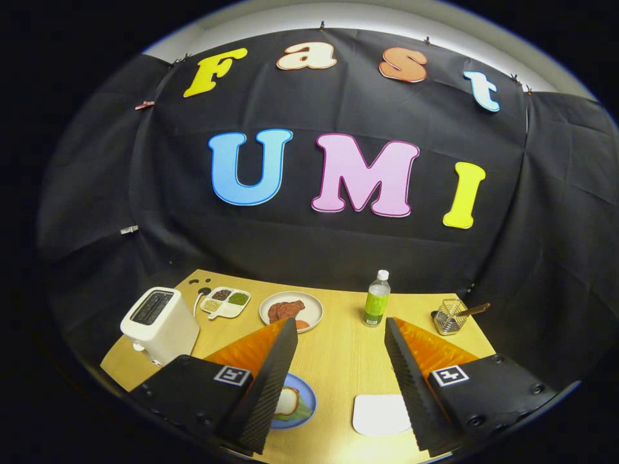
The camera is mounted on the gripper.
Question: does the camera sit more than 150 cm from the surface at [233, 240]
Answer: No.

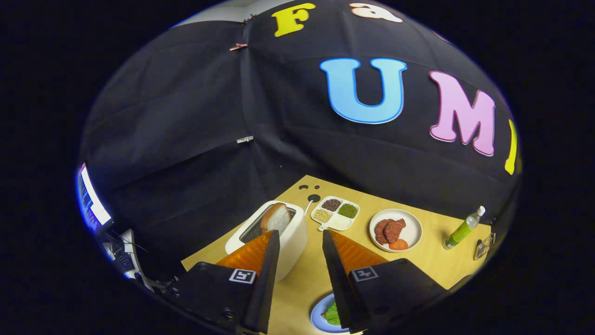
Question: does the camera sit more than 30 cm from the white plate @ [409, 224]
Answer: Yes.

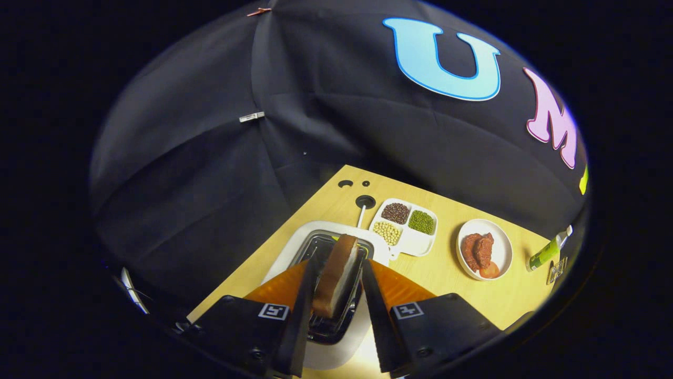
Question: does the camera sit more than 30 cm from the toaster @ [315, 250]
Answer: No.

